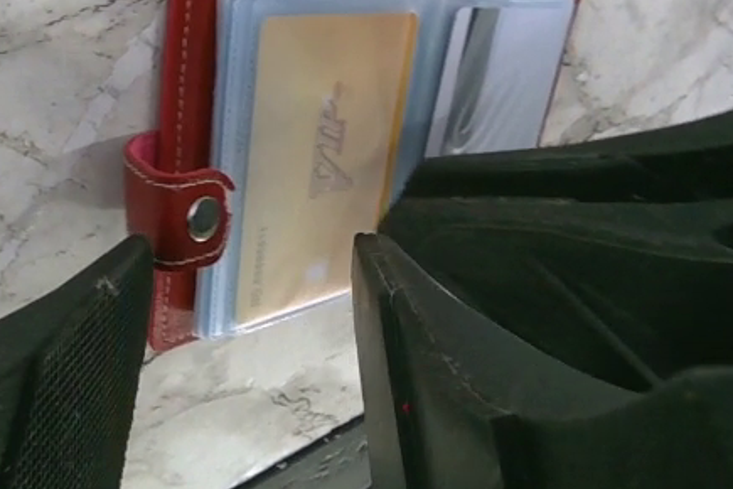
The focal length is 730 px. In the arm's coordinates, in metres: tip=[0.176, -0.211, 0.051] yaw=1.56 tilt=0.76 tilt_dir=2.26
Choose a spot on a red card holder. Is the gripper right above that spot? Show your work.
Red card holder: at (174, 186)
Where the gripper would land: (220, 224)
Gap right in the picture ≈ -0.010 m
Gap up in the picture ≈ 0.012 m
Picture right, in the arm's axes = (cos(yaw), sin(yaw)) = (cos(1.56), sin(1.56)) = (0.011, 1.000)
Picture up, in the arm's axes = (-sin(yaw), cos(yaw)) = (-1.000, 0.011)
Move = gap right × picture right + gap up × picture up = -0.010 × (0.011, 1.000) + 0.012 × (-1.000, 0.011) = (-0.012, -0.010) m
Goal = tip + move = (0.176, -0.211) + (-0.012, -0.010) = (0.164, -0.221) m
Distance to move = √((-0.012)² + (-0.010)²) = 0.016 m
Lined up (within 0.02 m)? 0.016 < 0.02, so yes
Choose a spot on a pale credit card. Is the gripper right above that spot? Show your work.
Pale credit card: at (332, 59)
Where the gripper would land: (220, 224)
Gap right in the picture ≈ 0.048 m
Gap up in the picture ≈ 0.025 m
Picture right, in the arm's axes = (cos(yaw), sin(yaw)) = (cos(1.56), sin(1.56)) = (0.011, 1.000)
Picture up, in the arm's axes = (-sin(yaw), cos(yaw)) = (-1.000, 0.011)
Move = gap right × picture right + gap up × picture up = 0.048 × (0.011, 1.000) + 0.025 × (-1.000, 0.011) = (-0.024, 0.048) m
Goal = tip + move = (0.176, -0.211) + (-0.024, 0.048) = (0.152, -0.163) m
Distance to move = √((-0.024)² + 0.048²) = 0.054 m
Lined up (within 0.02 m)? 0.054 ≥ 0.02, so no
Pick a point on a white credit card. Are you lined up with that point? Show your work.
White credit card: at (506, 39)
Where the gripper would land: (220, 224)
Gap right in the picture ≈ 0.117 m
Gap up in the picture ≈ 0.019 m
Picture right, in the arm's axes = (cos(yaw), sin(yaw)) = (cos(1.56), sin(1.56)) = (0.011, 1.000)
Picture up, in the arm's axes = (-sin(yaw), cos(yaw)) = (-1.000, 0.011)
Move = gap right × picture right + gap up × picture up = 0.117 × (0.011, 1.000) + 0.019 × (-1.000, 0.011) = (-0.018, 0.117) m
Goal = tip + move = (0.176, -0.211) + (-0.018, 0.117) = (0.158, -0.094) m
Distance to move = √((-0.018)² + 0.117²) = 0.118 m
Lined up (within 0.02 m)? 0.118 ≥ 0.02, so no
